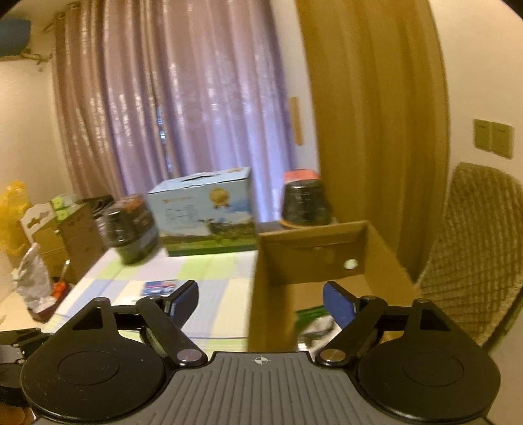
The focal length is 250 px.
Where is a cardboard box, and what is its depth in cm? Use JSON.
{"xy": [202, 213], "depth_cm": 61.5}
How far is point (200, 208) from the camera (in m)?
0.607
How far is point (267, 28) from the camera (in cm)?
112.4
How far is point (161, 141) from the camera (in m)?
1.452
